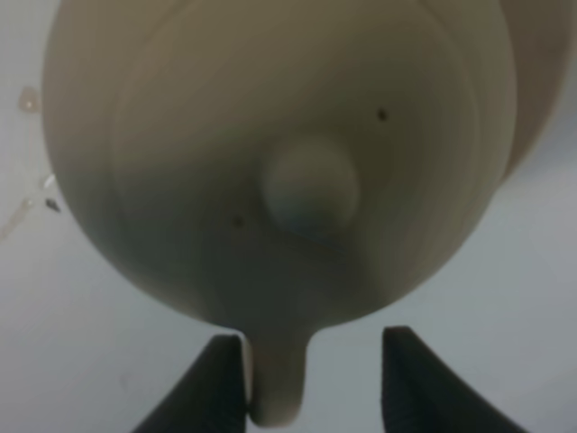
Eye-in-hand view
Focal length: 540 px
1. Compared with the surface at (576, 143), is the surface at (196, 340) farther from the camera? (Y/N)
Y
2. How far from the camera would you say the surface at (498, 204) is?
Roughly 0.173 m from the viewpoint.
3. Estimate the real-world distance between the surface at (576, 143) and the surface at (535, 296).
0.055 m or so.
